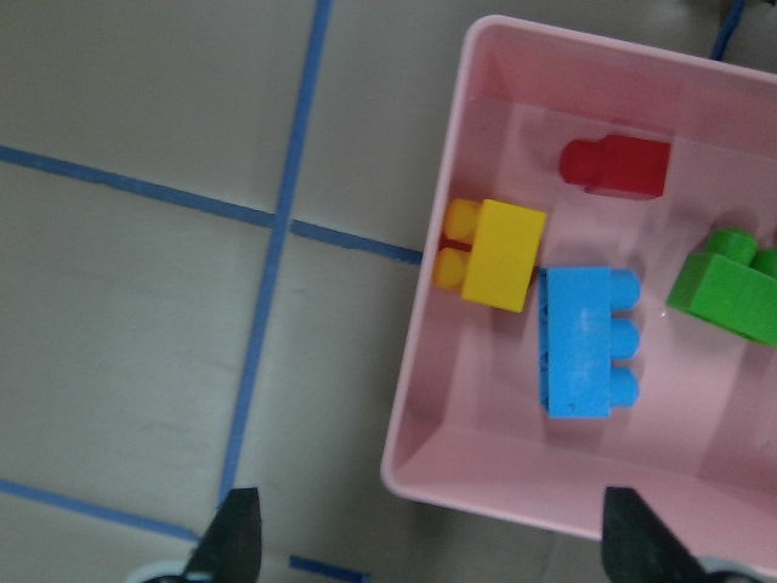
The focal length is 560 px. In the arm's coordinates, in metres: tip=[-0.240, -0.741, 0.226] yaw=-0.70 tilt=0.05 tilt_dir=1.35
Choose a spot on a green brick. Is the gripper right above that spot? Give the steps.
Green brick: pixel (726, 284)
Going straight down, the gripper lands at: (420, 355)
Offset right in the image: about 0.184 m
Offset up in the image: about 0.045 m
Image right, in the arm's axes = (cos(yaw), sin(yaw)) = (cos(-0.70), sin(-0.70)) = (0.765, -0.644)
Image up, in the arm's axes = (-sin(yaw), cos(yaw)) = (0.644, 0.765)
Move = offset right * image right + offset up * image up = 0.184 * (0.765, -0.644) + 0.045 * (0.644, 0.765) = (0.170, -0.084) m
Target = tip + move = (-0.240, -0.741) + (0.170, -0.084) = (-0.070, -0.825) m
Length of the move = sqrt(0.170^2 + (-0.084)^2) = 0.190 m
Lined up (within 0.02 m)? 0.190 >= 0.02, so no
